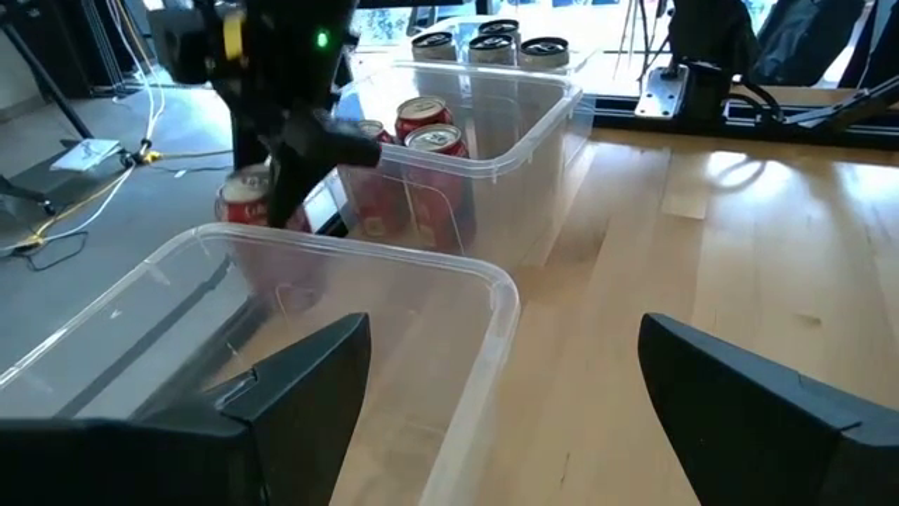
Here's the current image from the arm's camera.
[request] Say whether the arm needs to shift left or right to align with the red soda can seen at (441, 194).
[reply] Left
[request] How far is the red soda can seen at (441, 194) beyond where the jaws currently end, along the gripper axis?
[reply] 0.288 meters
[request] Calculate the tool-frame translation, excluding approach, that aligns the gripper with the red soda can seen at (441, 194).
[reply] Left by 0.021 meters / down by 0.027 meters
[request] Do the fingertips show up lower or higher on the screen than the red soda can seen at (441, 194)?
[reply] Lower
